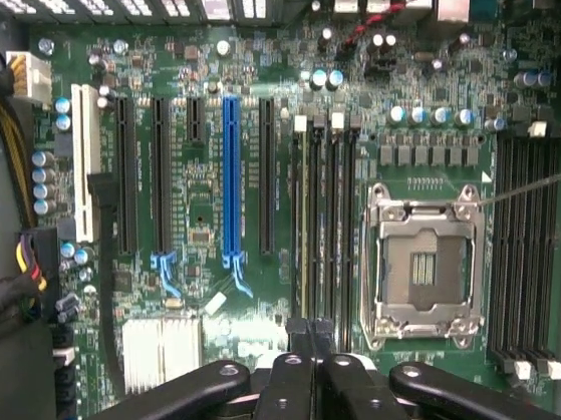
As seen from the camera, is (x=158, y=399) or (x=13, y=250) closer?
(x=158, y=399)

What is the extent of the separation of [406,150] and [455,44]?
0.223 feet

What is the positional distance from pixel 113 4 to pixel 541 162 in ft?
0.850

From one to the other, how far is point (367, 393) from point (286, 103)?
177 millimetres

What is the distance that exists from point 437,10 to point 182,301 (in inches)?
8.52

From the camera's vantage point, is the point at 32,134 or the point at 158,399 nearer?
the point at 158,399

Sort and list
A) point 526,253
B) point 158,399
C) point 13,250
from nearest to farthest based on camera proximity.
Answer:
point 158,399 < point 13,250 < point 526,253

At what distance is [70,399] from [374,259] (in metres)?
0.203

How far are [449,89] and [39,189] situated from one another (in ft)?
0.809

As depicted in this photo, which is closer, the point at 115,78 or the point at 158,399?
the point at 158,399

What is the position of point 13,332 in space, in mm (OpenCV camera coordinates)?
(-129, 59, 190)

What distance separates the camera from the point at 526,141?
0.768ft

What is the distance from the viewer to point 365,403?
8.6 cm

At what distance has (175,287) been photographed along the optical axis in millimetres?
239

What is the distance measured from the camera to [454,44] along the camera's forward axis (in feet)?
0.752

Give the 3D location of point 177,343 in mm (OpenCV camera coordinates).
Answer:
(-61, 79, 232)

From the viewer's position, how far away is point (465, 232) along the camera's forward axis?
236 mm

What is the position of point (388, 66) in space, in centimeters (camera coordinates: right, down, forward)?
(6.2, -8.2, 22.3)

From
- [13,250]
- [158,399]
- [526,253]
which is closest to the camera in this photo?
[158,399]

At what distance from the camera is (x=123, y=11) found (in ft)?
0.687

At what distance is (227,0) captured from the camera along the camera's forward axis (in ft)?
0.649

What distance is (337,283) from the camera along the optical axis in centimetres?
24.0

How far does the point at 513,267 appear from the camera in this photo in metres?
0.240
